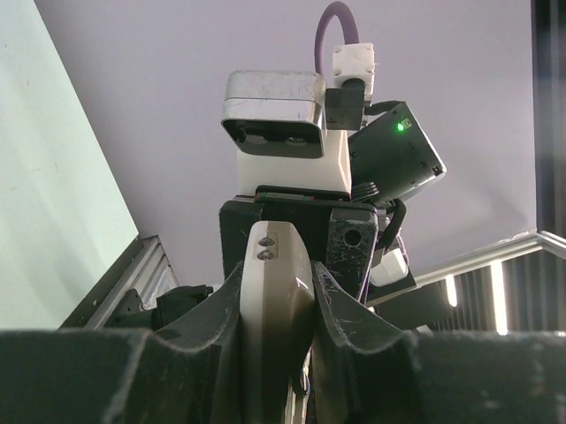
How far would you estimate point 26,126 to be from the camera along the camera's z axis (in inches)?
17.85

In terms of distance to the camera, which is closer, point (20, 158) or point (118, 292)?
point (20, 158)

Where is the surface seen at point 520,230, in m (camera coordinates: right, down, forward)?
(0.591, 0.041, 0.863)

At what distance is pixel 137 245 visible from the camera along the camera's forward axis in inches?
27.61

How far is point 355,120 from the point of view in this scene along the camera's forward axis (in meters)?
0.151

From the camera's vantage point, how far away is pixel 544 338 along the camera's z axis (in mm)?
33

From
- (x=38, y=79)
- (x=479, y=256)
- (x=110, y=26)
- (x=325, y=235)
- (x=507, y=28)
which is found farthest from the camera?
(x=479, y=256)

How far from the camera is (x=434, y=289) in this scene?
97.5 centimetres

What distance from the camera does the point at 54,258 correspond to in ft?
1.416

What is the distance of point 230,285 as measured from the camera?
0.355 feet

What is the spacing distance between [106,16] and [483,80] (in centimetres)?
76.9

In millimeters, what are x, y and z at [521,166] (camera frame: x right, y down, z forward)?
(555, -114, 806)

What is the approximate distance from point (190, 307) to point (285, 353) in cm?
41.2

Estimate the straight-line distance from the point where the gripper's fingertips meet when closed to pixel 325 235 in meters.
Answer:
0.036

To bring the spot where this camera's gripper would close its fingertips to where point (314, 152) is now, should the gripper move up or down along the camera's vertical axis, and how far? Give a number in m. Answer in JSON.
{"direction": "up", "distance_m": 0.047}

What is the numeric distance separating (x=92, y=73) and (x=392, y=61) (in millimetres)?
596

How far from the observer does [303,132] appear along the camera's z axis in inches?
5.79

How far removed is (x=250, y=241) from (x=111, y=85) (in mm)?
703

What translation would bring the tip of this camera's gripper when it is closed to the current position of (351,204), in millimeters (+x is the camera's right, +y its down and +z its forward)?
(35, -23, 24)

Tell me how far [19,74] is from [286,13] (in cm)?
46.1

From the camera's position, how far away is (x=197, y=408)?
5.7 cm

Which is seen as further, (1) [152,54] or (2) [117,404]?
(1) [152,54]

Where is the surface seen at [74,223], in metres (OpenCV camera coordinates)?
(-0.307, 0.012, 0.498)

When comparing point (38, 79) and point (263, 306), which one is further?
point (38, 79)

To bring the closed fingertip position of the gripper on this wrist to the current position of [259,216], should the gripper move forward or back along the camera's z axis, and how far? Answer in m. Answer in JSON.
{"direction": "forward", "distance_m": 0.020}

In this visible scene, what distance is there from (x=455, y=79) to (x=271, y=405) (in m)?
0.806

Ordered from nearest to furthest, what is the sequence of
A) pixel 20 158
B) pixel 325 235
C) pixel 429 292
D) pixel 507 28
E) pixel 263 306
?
pixel 263 306 → pixel 325 235 → pixel 20 158 → pixel 507 28 → pixel 429 292
